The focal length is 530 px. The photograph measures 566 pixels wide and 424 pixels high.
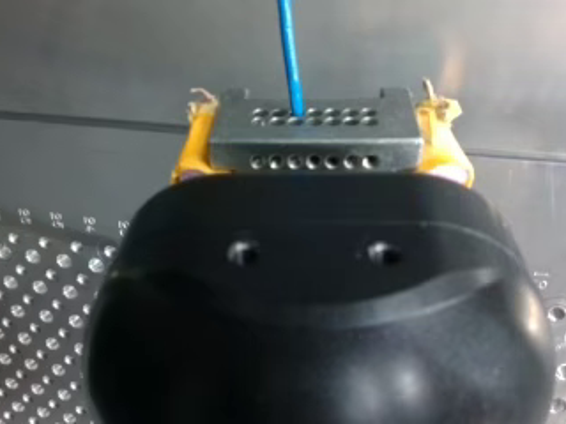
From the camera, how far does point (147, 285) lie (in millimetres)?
75

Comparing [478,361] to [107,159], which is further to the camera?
[107,159]

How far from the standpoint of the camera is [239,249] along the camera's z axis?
0.259ft

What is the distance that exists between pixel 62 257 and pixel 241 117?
0.684 ft

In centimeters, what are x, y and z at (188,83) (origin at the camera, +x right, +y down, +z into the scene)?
(-4.2, -5.6, 23.5)

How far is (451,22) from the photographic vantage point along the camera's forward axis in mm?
197

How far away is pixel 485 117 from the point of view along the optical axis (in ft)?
0.68

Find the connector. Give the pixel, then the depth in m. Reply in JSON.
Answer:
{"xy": [315, 143], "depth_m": 0.117}

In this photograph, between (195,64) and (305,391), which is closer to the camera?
(305,391)

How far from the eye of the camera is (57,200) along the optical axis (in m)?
0.28

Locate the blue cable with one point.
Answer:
(287, 53)

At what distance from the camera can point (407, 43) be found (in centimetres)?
20.4

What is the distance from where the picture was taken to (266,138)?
0.387 ft

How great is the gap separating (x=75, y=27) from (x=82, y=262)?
0.12m

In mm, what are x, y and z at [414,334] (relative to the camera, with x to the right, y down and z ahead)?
(17, 16, 68)

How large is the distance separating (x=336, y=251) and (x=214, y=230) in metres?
0.02

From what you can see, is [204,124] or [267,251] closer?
[267,251]

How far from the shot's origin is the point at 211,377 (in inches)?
2.68

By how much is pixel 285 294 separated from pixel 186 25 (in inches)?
7.21
